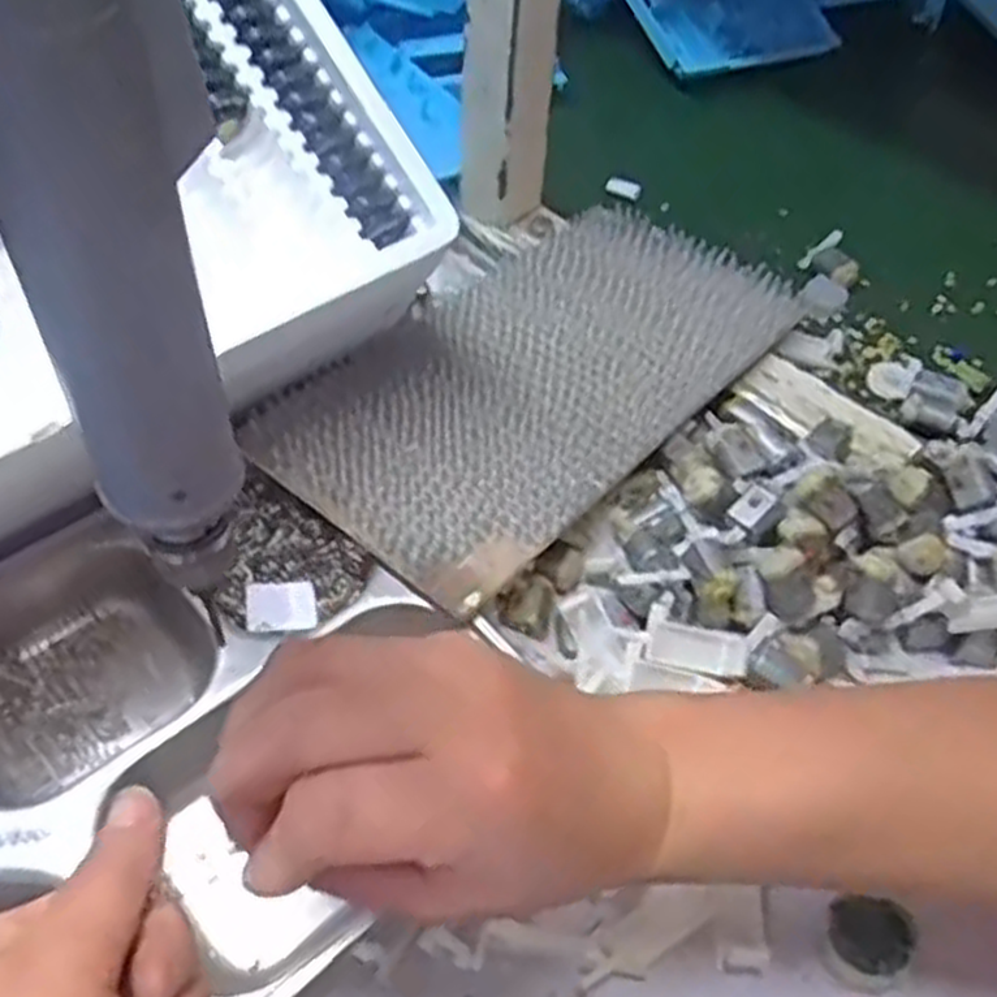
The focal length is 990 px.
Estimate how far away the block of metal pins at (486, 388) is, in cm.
51.4
